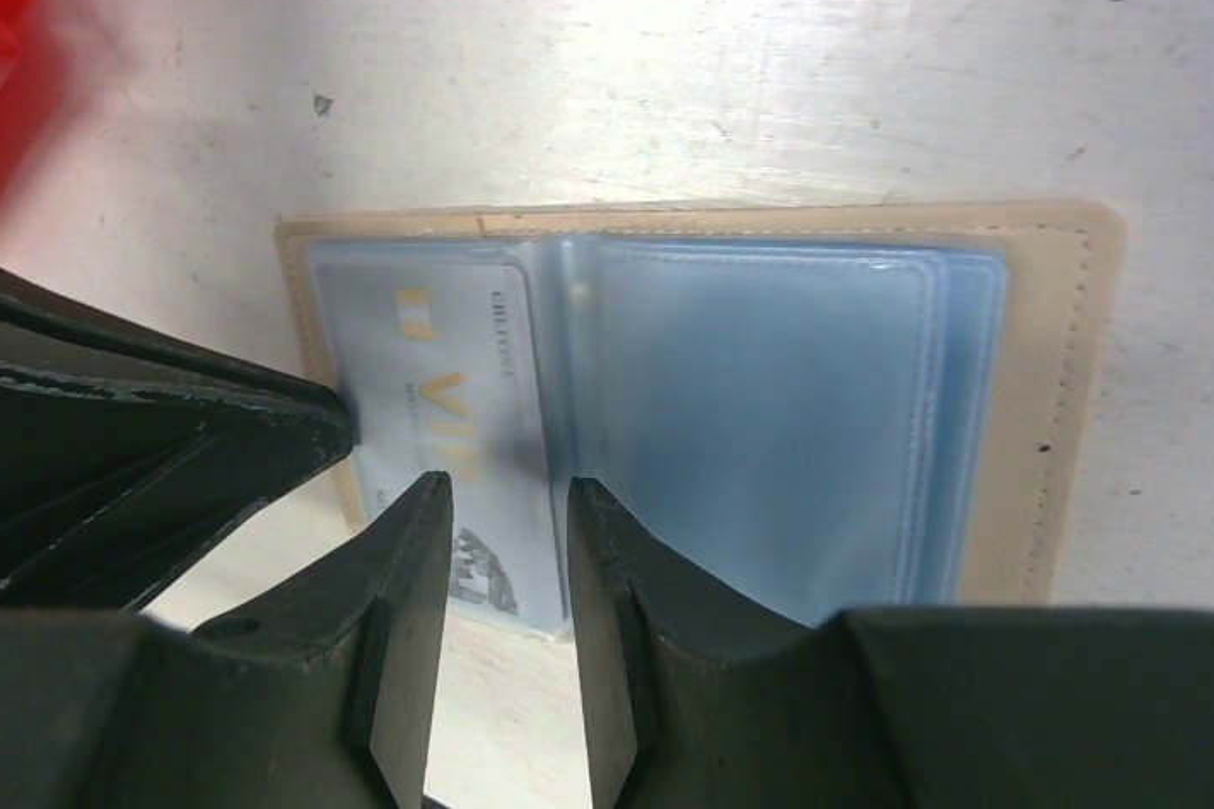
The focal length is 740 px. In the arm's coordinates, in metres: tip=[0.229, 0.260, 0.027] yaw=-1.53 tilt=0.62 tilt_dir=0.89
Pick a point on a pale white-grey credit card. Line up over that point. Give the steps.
Pale white-grey credit card: pixel (429, 323)
Spot straight below the gripper: (537, 457)
Error right in the image: about -0.027 m
Error up in the image: about 0.025 m
Image right, in the arm's axes = (cos(yaw), sin(yaw)) = (cos(-1.53), sin(-1.53)) = (0.041, -0.999)
Image up, in the arm's axes = (-sin(yaw), cos(yaw)) = (0.999, 0.041)
Move = error right * image right + error up * image up = -0.027 * (0.041, -0.999) + 0.025 * (0.999, 0.041) = (0.024, 0.028) m
Target = tip + move = (0.229, 0.260) + (0.024, 0.028) = (0.253, 0.288) m
Distance to move = sqrt(0.024^2 + 0.028^2) = 0.037 m
Already lined up (within 0.02 m)? 0.037 >= 0.02, so no
